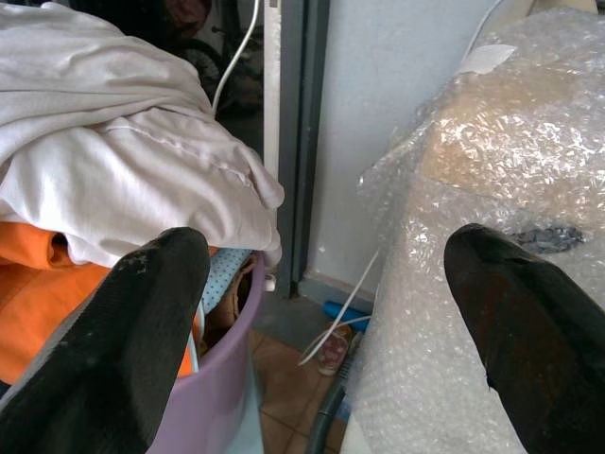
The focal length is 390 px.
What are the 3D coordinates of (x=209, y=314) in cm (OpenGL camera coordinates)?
(-9.4, -8.8, -37.4)

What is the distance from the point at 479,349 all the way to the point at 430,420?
285mm

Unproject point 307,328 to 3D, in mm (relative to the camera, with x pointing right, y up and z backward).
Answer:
(4, -287, -1056)

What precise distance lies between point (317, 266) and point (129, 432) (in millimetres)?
1068

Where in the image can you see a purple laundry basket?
(218,398)

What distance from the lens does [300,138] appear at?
0.872 m

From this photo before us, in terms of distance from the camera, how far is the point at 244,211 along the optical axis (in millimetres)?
337

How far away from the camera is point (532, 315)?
68mm

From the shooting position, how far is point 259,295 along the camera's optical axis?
402 mm

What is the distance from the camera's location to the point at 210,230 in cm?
29.8

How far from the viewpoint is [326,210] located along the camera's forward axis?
0.999m

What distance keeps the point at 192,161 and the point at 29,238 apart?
123mm

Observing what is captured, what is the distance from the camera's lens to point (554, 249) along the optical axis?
8.98 inches

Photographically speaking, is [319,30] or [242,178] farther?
[319,30]

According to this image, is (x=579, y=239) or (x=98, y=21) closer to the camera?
(x=579, y=239)

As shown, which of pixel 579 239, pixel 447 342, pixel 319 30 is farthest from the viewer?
pixel 319 30

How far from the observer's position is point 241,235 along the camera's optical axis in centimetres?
32.7

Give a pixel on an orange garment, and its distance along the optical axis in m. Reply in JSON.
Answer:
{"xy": [37, 303], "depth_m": 0.251}

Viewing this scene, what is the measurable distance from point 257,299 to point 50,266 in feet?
0.654
